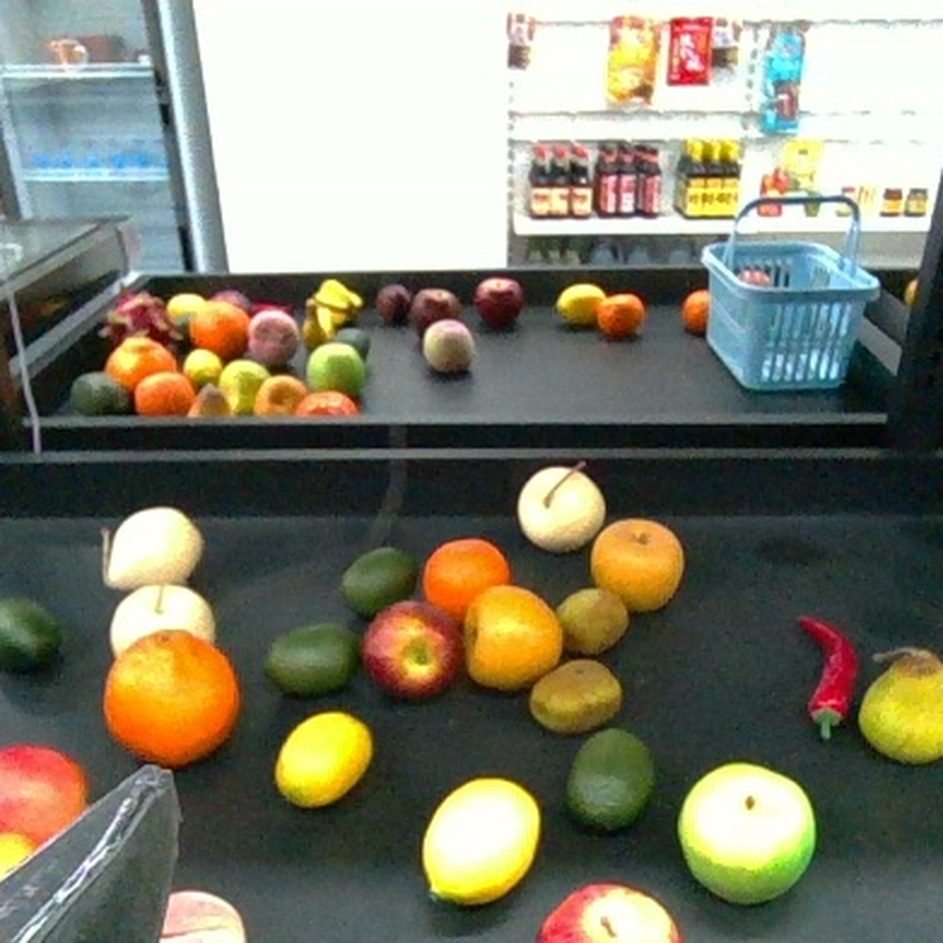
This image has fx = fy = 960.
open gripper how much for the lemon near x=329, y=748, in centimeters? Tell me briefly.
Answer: Somewhere near 7.3 cm.
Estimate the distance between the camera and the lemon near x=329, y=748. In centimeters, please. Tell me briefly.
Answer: About 66.3 cm.
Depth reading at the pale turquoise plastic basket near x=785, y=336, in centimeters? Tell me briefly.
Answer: 143.4 cm or so.
